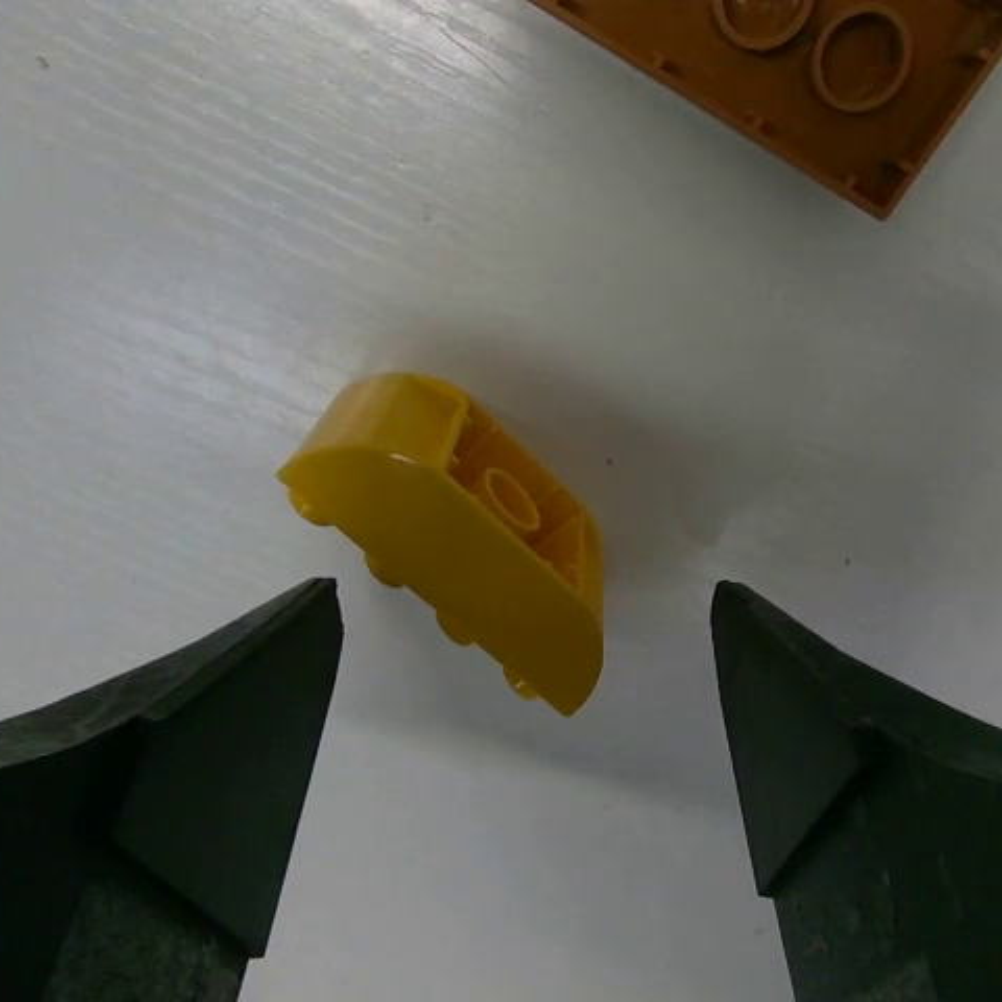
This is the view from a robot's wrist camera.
- How do the white table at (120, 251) and the brown lego at (788, 74) compare, which is closer to the camera?
- Should be the brown lego.
- What's the overall length of the yellow lego at (454, 533)?
- It comes to about 5.7 centimetres.
- I'd like the distance from the camera to the yellow lego at (454, 533).
- The depth is 12.3 centimetres.
